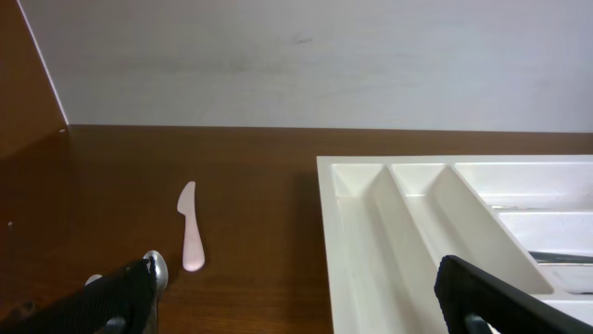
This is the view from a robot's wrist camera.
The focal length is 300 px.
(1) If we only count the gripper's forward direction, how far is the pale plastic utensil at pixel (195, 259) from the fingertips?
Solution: 0.164 meters.
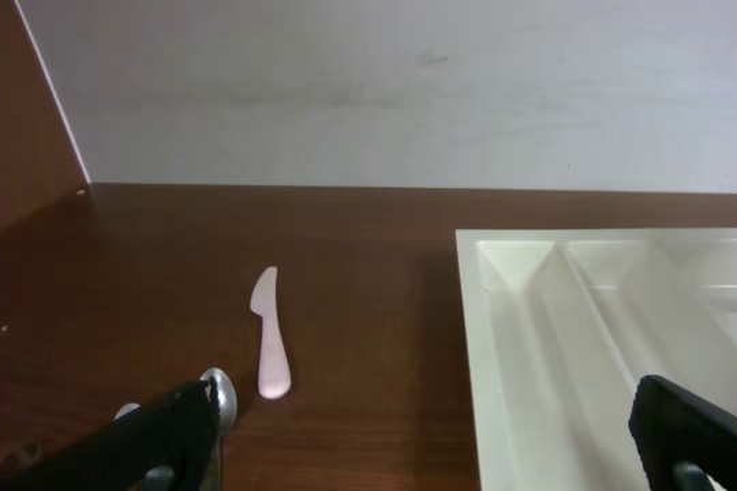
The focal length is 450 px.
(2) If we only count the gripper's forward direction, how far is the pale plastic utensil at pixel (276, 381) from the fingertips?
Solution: 0.164 meters.
